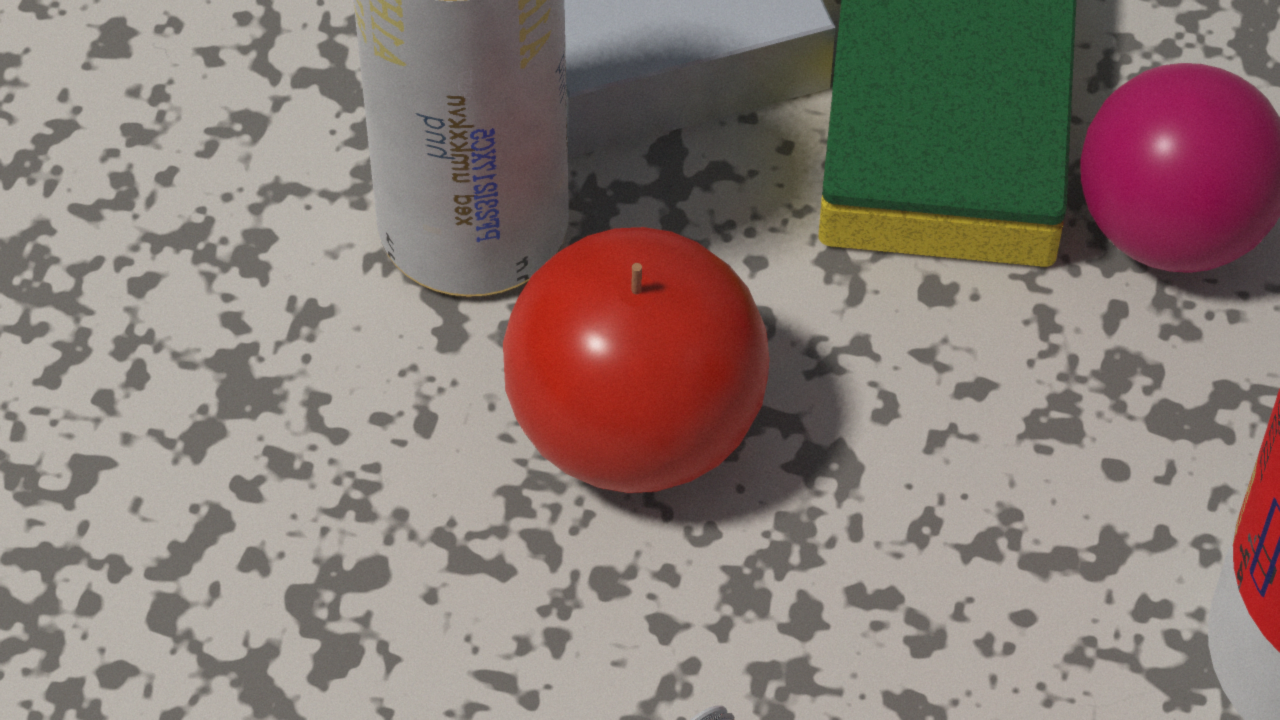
Query: Depth estimate for the ball seen at (1184, 167), please. Use centimetres.
Result: 83.9 cm
Query: How far does the ball seen at (1184, 167) sit from the spot at (129, 321) (centimetres)?
Result: 28.7 cm
Query: 40 cm: is the spot at (129, 321) farther than that from the camera? Write 1 for yes and 0 for no.
Result: 1
Query: Determine whether the spot at (480, 551) is positioned at a distance of less than 200 cm from the camera. Write 1 for yes and 0 for no.
Result: 1
